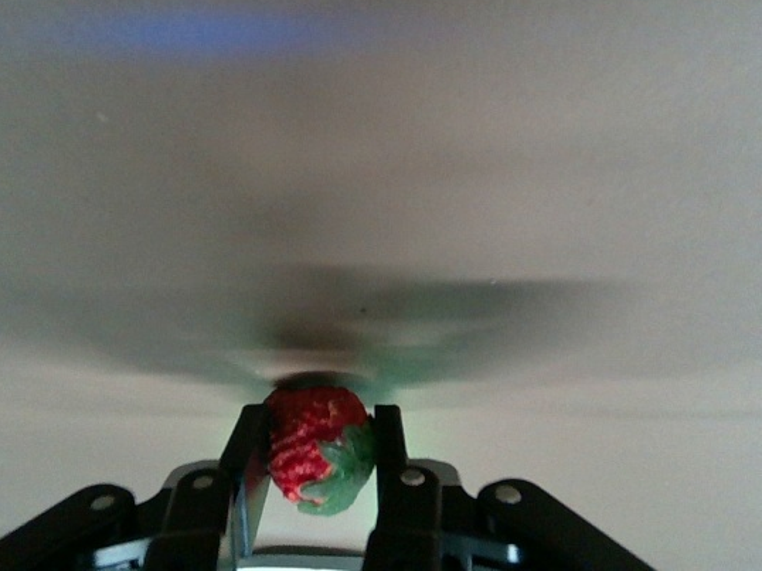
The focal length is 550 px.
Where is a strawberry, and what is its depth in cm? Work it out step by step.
Pixel: (320, 454)
Edges: (317, 387), (325, 515)
Apparent size = √((325 − 317)² + (515 − 387)²) = 128 px
True size ≈ 3.2 cm
Distance = focal length × true size ÷ apparent size = 550 × 3.2 ÷ 128 = 13.8 cm
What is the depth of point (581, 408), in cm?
16.5
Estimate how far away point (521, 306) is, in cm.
11.9
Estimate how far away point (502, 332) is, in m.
0.129
